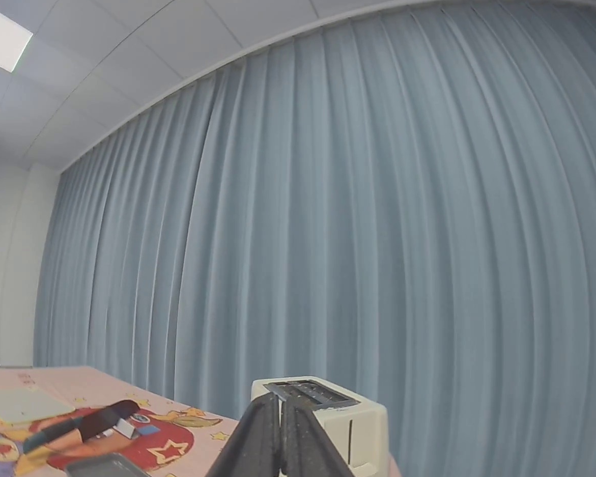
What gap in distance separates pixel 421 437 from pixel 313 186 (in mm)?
1134

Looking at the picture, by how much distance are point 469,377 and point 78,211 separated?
3.55 meters

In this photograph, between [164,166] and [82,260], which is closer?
[164,166]

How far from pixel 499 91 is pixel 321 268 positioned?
115.3 cm

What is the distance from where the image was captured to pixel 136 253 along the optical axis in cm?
166.4

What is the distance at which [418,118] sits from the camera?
1.09 meters

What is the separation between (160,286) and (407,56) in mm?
1882

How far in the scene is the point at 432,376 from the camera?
80.2 cm

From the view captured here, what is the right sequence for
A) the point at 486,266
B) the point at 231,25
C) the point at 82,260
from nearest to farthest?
the point at 486,266, the point at 231,25, the point at 82,260

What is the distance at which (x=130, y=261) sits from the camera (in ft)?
5.42

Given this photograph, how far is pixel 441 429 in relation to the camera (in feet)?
2.43

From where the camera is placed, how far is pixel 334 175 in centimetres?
118.1

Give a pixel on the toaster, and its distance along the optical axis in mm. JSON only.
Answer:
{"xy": [334, 427], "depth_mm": 241}

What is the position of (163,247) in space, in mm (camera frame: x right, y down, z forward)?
(-818, 46, 1498)

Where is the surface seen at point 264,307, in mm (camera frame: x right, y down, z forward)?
(-147, 308, 1146)

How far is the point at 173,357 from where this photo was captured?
1252mm

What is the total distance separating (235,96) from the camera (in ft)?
5.39

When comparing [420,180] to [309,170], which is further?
[309,170]
